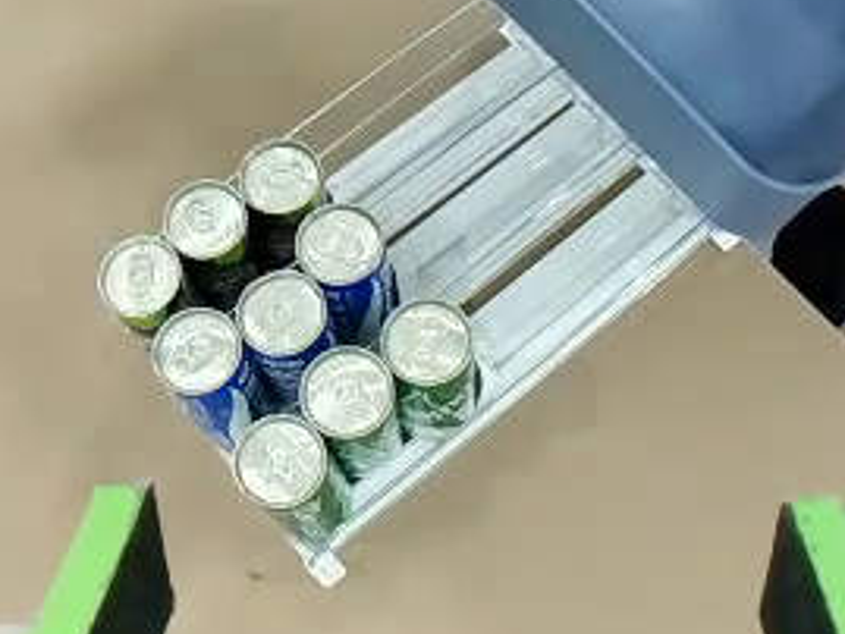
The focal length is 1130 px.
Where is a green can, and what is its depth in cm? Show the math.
Position in the image: (428, 334)
Opposite edges: (396, 379), (471, 357)
Span in the image = sqrt((471 - 396)^2 + (379 - 357)^2) = 78 px
Physical span ≈ 4.3 cm
Depth = focal length * physical span / span in the image = 1130 * 4.3 / 78 = 62.3 cm
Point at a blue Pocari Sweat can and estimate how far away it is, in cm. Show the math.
Position in the image: (199, 346)
Opposite edges: (181, 402), (243, 340)
Span in the image = sqrt((243 - 181)^2 + (402 - 340)^2) = 88 px
Physical span ≈ 5.0 cm
Depth = focal length * physical span / span in the image = 1130 * 5.0 / 88 = 64.2 cm
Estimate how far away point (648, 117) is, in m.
0.562
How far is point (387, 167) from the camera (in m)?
0.819
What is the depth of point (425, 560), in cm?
70.6
